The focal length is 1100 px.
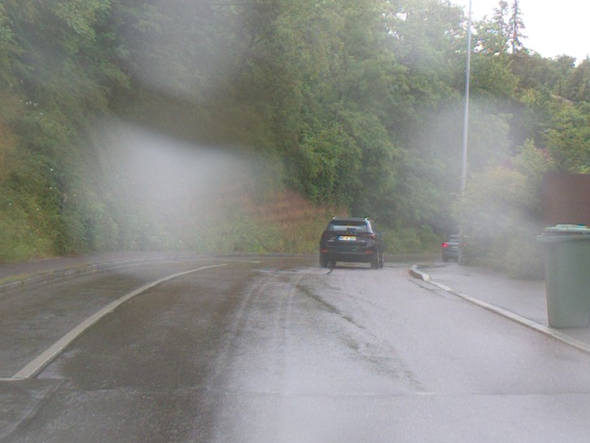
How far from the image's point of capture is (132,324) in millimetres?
11964

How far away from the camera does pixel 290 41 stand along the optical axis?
182 ft

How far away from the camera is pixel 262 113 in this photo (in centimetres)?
5678

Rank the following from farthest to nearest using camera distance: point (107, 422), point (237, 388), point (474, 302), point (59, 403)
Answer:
point (474, 302), point (237, 388), point (59, 403), point (107, 422)

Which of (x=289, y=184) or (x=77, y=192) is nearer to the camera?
(x=77, y=192)

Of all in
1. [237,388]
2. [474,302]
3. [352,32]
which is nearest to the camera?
[237,388]

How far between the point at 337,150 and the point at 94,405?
183 ft

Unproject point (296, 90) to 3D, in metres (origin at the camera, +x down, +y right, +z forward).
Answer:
(-6.56, 0.09, 57.73)

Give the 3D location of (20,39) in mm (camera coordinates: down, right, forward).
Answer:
(-4539, -7182, 28655)

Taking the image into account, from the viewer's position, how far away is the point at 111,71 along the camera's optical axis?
37231 mm

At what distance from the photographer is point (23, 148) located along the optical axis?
26651mm

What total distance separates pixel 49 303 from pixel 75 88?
68.2 feet

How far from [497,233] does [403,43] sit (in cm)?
5491

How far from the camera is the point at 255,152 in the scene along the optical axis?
5549 cm

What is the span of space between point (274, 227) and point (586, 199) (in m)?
33.3

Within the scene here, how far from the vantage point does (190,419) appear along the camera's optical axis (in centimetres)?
714

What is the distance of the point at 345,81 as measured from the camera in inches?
2859

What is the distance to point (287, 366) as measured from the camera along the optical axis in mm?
9235

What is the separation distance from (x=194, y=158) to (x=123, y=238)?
13.5 meters

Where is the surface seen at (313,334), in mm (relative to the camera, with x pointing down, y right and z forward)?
(1111, 195, 11385)

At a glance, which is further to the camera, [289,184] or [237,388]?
[289,184]

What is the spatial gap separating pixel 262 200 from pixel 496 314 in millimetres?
41926

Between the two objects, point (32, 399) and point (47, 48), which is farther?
point (47, 48)
